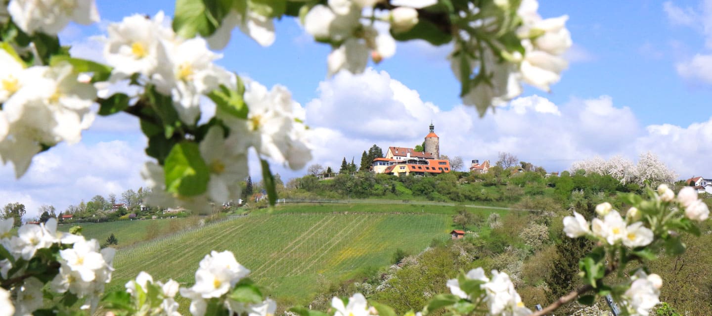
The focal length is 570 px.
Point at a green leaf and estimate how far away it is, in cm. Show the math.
Location: (83, 66)
Endpoints: (51, 58), (110, 74)
Apparent size = sqrt((110 - 51)^2 + (74 - 58)^2) = 61 px
Real size ≈ 3.3 cm
Distance = focal length * real size / apparent size = 570 * 3.3 / 61 = 30.8 cm
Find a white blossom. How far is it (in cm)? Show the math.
Location: (223, 163)
Endpoints: (219, 126), (228, 200)
Apparent size = sqrt((228 - 219)^2 + (200 - 126)^2) = 75 px
Real size ≈ 4.0 cm
Distance = focal length * real size / apparent size = 570 * 4.0 / 75 = 30.4 cm
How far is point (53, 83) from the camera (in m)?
0.308
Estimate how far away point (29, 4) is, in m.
0.310
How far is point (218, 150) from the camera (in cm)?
30.8
